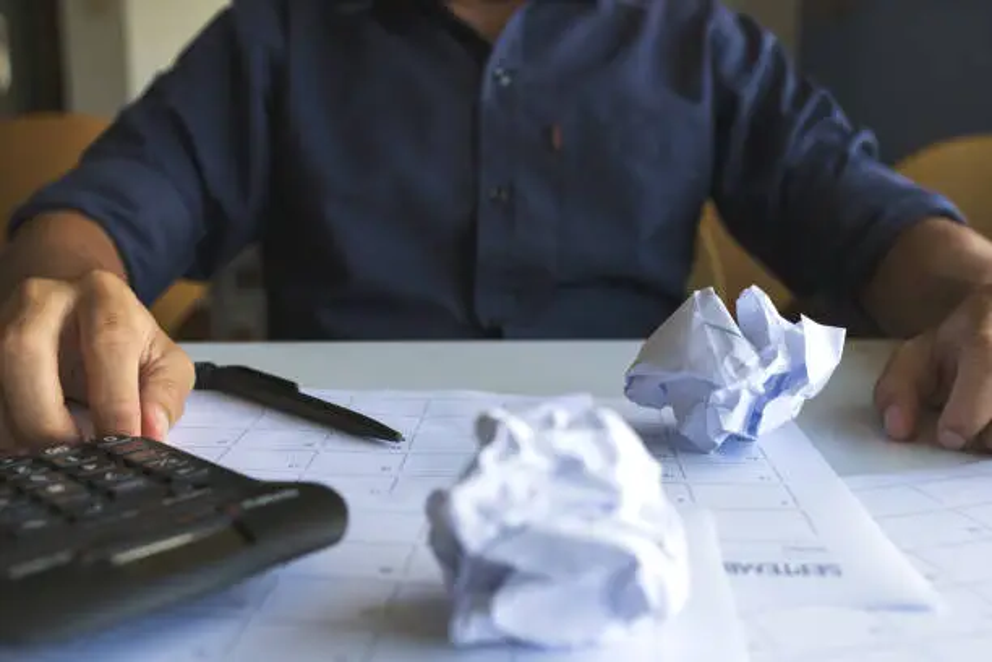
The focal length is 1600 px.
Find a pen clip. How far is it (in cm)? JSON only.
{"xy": [242, 375], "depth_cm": 66.3}
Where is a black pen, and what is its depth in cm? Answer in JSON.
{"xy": [289, 399], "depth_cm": 63.4}
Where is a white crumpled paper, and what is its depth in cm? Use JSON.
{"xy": [558, 533], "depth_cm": 44.0}
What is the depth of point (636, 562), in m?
0.442
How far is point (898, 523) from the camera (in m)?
0.537
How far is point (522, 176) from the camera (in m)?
0.898
